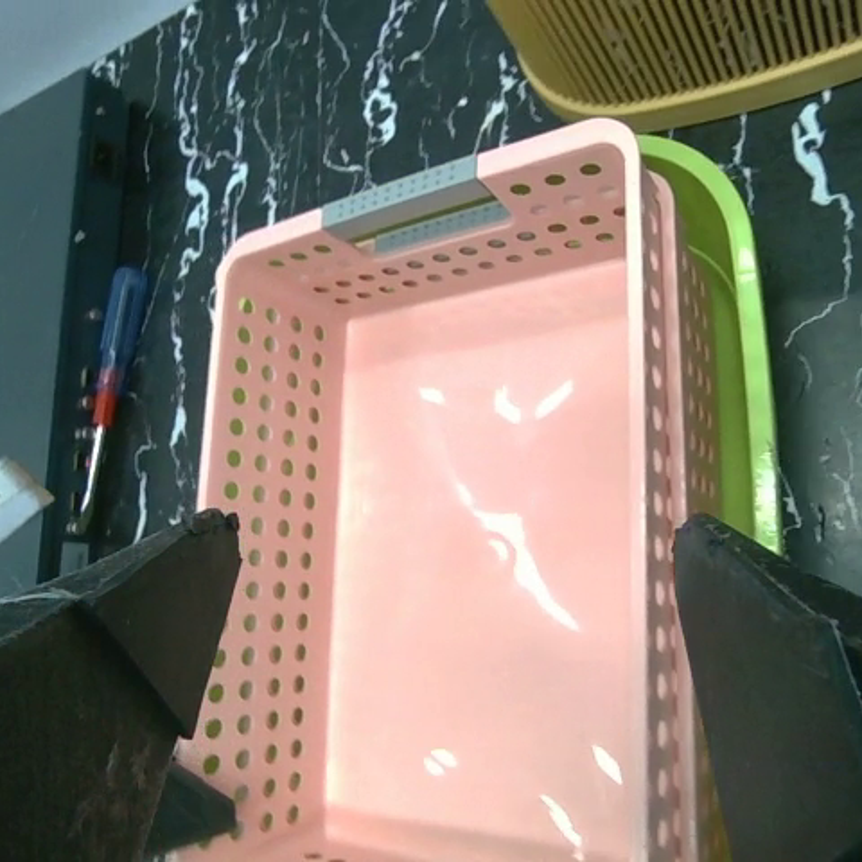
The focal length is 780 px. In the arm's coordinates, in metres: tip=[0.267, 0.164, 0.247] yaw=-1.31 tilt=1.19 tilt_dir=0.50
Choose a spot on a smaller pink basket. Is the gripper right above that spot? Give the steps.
Smaller pink basket: at (458, 431)
Going straight down, the gripper lands at: (738, 585)
Gap right in the image ~ -0.121 m
Gap up in the image ~ 0.079 m
Image right, in the arm's axes = (cos(yaw), sin(yaw)) = (cos(-1.31), sin(-1.31)) = (0.258, -0.966)
Image up, in the arm's axes = (-sin(yaw), cos(yaw)) = (0.966, 0.258)
Move = gap right * image right + gap up * image up = -0.121 * (0.258, -0.966) + 0.079 * (0.966, 0.258) = (0.045, 0.137) m
New position = tip + move = (0.267, 0.164) + (0.045, 0.137) = (0.312, 0.301) m
Distance to move = sqrt(0.045**2 + 0.137**2) = 0.144 m
Lined up (within 0.02 m)? 0.144 >= 0.02, so no
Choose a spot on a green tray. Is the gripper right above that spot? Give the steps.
Green tray: at (697, 198)
Going straight down, the gripper lands at: (738, 585)
Gap right in the image ~ 0.015 m (measured parallel to the ground, though from here the point appears left of the landing spot)
Gap up in the image ~ 0.147 m
Image right, in the arm's axes = (cos(yaw), sin(yaw)) = (cos(-1.31), sin(-1.31)) = (0.258, -0.966)
Image up, in the arm's axes = (-sin(yaw), cos(yaw)) = (0.966, 0.258)
Move = gap right * image right + gap up * image up = 0.015 * (0.258, -0.966) + 0.147 * (0.966, 0.258) = (0.146, 0.023) m
New position = tip + move = (0.267, 0.164) + (0.146, 0.023) = (0.413, 0.187) m
Distance to move = sqrt(0.146**2 + 0.023**2) = 0.148 m
Lined up (within 0.02 m)? 0.148 >= 0.02, so no
